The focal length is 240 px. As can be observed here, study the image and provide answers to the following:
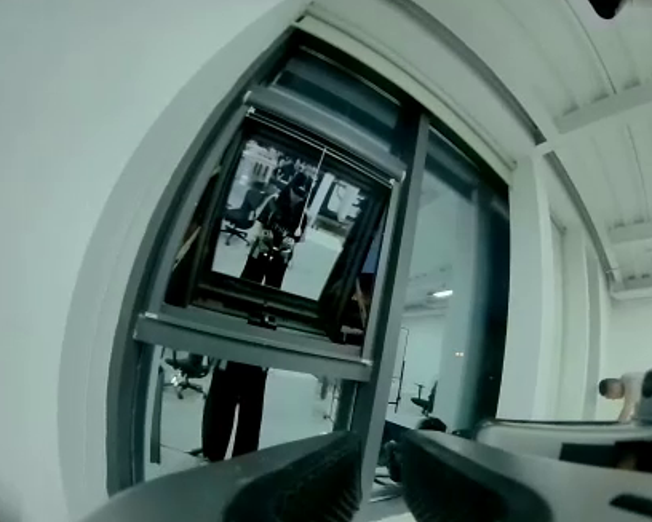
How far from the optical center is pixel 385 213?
960mm

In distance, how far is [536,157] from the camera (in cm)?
127.7

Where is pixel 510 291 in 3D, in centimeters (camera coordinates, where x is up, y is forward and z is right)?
(-14.0, 113.3, 105.8)

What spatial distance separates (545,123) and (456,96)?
65.1cm

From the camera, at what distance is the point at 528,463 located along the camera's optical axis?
0.039 meters

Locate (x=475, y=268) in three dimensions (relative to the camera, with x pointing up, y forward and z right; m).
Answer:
(-0.023, 1.406, 0.978)

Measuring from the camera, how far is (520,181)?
1317 millimetres

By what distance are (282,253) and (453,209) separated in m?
1.197

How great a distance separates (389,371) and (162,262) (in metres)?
0.776

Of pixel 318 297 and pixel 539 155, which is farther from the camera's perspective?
pixel 539 155

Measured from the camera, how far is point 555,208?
61.53 inches

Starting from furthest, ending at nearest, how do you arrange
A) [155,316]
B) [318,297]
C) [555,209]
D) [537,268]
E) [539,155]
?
1. [555,209]
2. [539,155]
3. [537,268]
4. [318,297]
5. [155,316]

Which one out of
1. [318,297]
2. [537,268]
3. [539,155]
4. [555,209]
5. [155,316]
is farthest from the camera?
[555,209]

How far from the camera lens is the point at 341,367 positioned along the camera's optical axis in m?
0.744

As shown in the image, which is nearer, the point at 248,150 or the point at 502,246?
the point at 248,150

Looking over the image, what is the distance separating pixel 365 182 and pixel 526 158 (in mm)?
1324

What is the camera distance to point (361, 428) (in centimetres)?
70.9

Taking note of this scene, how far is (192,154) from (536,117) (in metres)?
1.839

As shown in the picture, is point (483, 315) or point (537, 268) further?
point (483, 315)

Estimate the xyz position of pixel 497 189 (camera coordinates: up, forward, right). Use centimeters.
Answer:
(62.1, 158.7, 129.1)

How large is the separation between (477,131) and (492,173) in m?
0.387

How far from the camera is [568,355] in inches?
49.30

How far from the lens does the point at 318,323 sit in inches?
31.48
